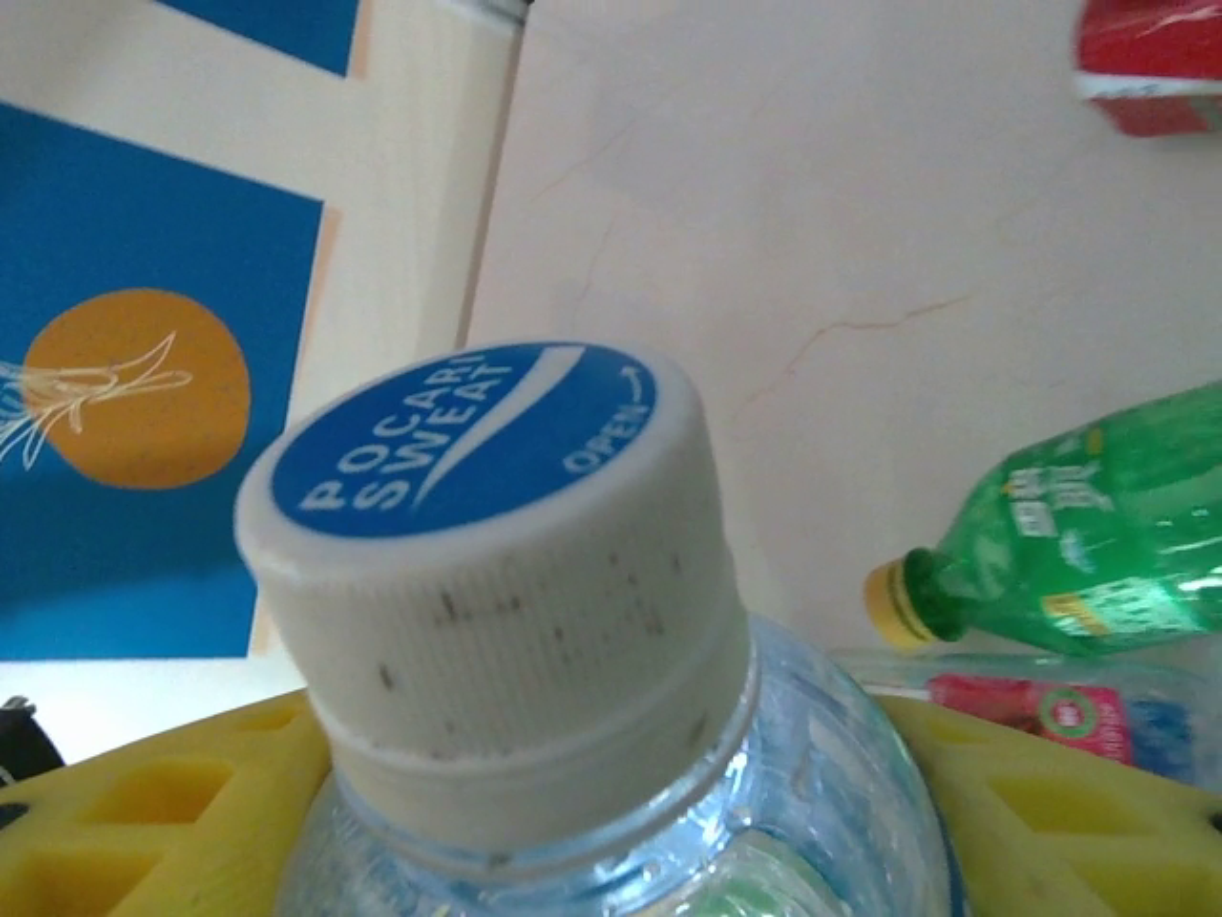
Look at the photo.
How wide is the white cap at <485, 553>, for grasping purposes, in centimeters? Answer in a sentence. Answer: The span of the white cap at <485, 553> from edge to edge is 3.7 centimeters.
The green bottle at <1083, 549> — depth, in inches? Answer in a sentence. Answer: The camera sees the green bottle at <1083, 549> at a depth of 7.4 inches.
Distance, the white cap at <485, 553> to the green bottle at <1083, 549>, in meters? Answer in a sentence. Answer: The 3D distance between the white cap at <485, 553> and the green bottle at <1083, 549> comes to 0.187 meters.
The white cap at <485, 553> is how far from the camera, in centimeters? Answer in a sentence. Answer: From the lens, the white cap at <485, 553> is about 5.2 centimeters away.
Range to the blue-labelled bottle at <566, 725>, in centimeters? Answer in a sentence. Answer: The estimated depth of the blue-labelled bottle at <566, 725> from the camera is 5.7 centimeters.
